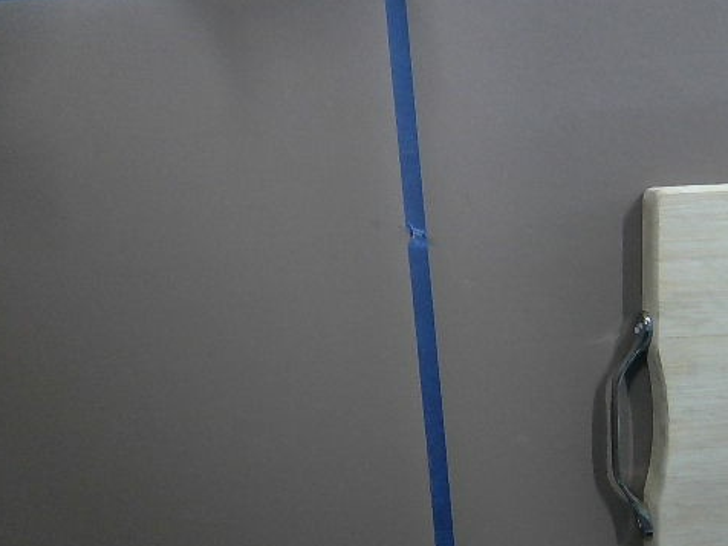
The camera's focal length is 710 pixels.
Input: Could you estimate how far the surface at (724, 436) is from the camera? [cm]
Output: about 35.5cm
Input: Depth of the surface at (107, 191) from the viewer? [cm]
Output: about 35.8cm
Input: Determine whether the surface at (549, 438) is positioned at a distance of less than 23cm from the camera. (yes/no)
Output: no
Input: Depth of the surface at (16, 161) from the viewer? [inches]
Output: about 14.0in
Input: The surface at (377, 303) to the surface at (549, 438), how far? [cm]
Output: about 11.6cm
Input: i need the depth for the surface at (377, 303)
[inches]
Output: about 14.4in
